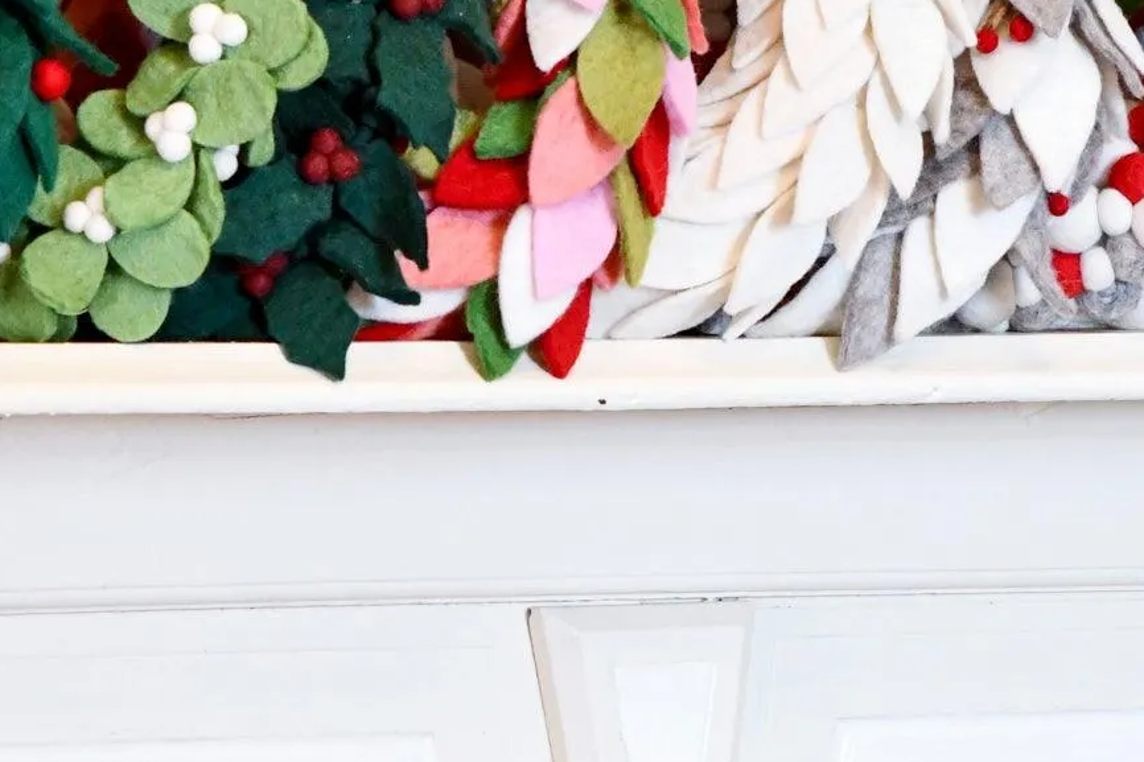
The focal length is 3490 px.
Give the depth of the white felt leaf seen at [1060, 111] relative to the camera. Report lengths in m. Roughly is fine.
approx. 2.06 m
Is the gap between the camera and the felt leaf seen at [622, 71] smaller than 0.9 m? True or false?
false
